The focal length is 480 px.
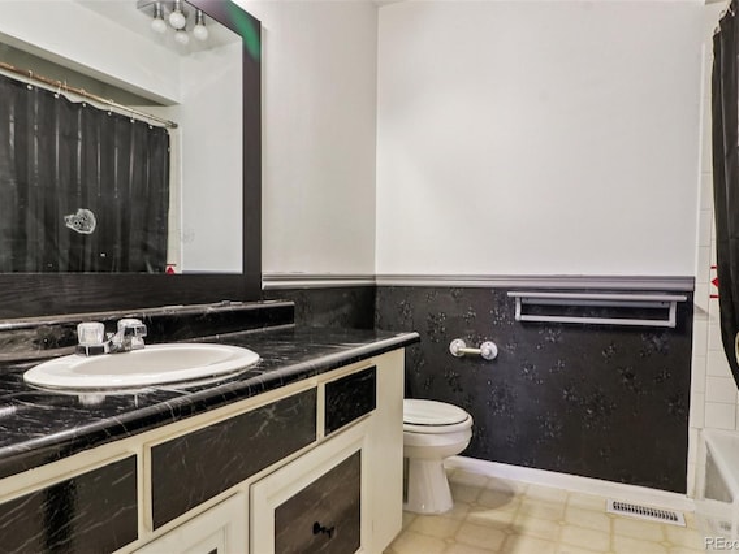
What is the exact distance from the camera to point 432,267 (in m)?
2.43

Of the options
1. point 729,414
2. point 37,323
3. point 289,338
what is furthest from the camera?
point 729,414

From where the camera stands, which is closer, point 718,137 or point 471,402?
point 718,137

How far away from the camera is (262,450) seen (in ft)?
3.26

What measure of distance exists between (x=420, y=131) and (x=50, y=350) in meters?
1.89

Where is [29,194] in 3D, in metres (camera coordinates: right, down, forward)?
(-0.81, -0.20, 1.15)

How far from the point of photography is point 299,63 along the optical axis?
2011 mm

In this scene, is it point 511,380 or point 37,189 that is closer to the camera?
point 37,189

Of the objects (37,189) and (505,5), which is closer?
(37,189)

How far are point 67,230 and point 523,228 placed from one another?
70.4 inches

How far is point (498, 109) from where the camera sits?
2.27 meters

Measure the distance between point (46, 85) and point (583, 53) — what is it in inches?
79.9

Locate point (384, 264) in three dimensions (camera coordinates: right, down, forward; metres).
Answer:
(0.08, -0.07, 2.55)

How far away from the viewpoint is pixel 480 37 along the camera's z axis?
2300mm

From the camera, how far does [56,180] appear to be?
1.20 m

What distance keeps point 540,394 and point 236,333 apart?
141cm

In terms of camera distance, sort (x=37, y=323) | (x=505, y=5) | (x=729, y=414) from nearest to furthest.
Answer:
(x=37, y=323), (x=729, y=414), (x=505, y=5)

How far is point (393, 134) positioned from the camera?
2.51 metres

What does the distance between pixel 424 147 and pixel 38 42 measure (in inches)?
65.4

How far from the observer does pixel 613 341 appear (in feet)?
6.81

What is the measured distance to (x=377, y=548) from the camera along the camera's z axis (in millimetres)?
1504

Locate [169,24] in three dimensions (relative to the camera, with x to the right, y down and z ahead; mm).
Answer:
(-620, -787, 1499)

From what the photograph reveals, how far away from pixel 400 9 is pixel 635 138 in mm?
1332
